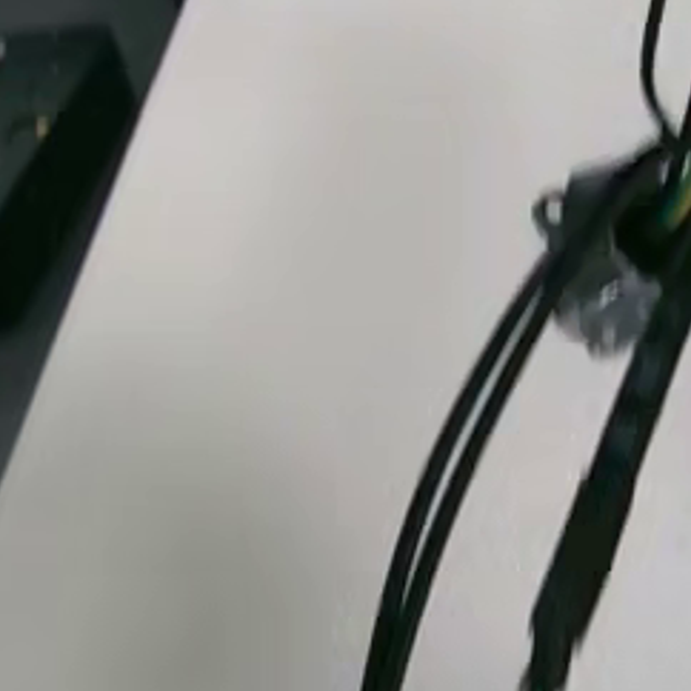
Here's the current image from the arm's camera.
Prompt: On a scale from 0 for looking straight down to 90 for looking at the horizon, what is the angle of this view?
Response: about 47°

